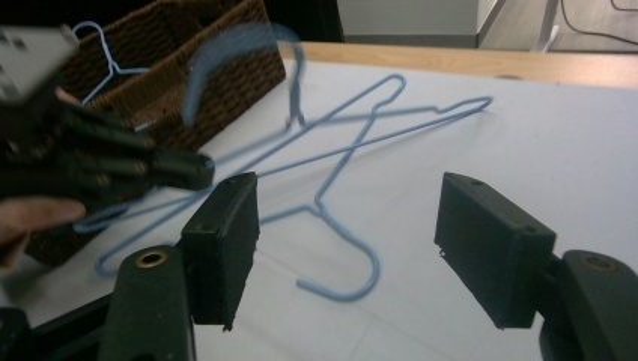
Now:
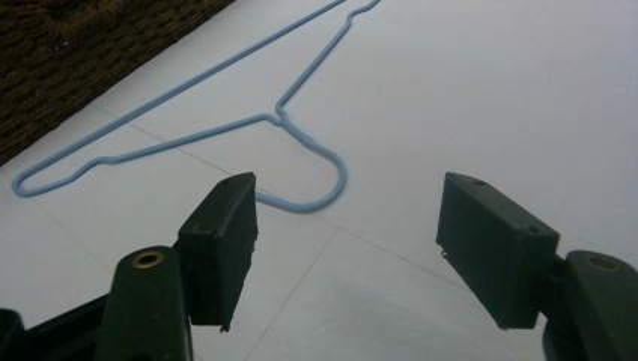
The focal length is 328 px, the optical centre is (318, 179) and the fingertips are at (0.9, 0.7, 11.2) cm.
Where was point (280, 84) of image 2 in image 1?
[318, 178]
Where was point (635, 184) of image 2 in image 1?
out of view
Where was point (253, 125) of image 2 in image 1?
[296, 215]
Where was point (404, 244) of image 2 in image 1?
[432, 333]
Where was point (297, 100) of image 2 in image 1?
[332, 191]
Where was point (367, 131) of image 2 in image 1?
[395, 223]
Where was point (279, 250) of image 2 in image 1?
[326, 337]
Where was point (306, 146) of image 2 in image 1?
[342, 236]
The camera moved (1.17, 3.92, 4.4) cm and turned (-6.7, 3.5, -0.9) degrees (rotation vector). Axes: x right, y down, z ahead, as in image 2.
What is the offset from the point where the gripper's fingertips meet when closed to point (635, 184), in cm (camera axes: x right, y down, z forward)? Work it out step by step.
Same point in image 1: out of view, so can't triangulate
Depth by eye: about 16.7 cm
Right of the camera: about 16.3 cm
Down from the camera: about 0.2 cm
From the fingertips = (right, down, depth) - fingertips = (16.3, 0.2, 16.7) - (0.9, 0.7, 11.2) = (15.4, -0.5, 5.5) cm
Between the fingers? no
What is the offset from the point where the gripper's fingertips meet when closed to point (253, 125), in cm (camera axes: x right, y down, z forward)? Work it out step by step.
Same point in image 1: (296, 215)
Lens distortion: small
Corrected for the turn = (296, 215) rotated by (6.7, -3.5, 0.9) degrees = (276, 176)
Parallax in y = 176 - 125 = 51 px
Pixels from centre = 176 - 179 = -3 px
Depth = (focal length * move down - pixels from centre * move ahead) / parallax = (328 * 3.92 - (-3) * 4.4) / 51 = (1285.76 - (-13.2)) / 51 = 1298.96 / 51 = 25.5 cm
Right of the camera = (x - centre x) * depth / focal length = (253 - 318) * 25.5 / 328 = -5.1 cm
Down from the camera = (y - centre y) * depth / focal length = (125 - 179) * 25.5 / 328 = -4.2 cm
From the fingertips = (right, down, depth) - fingertips = (-5.1, -4.2, 25.5) - (0.9, 0.7, 11.2) = (-6.0, -4.9, 14.3) cm
Between the fingers? no
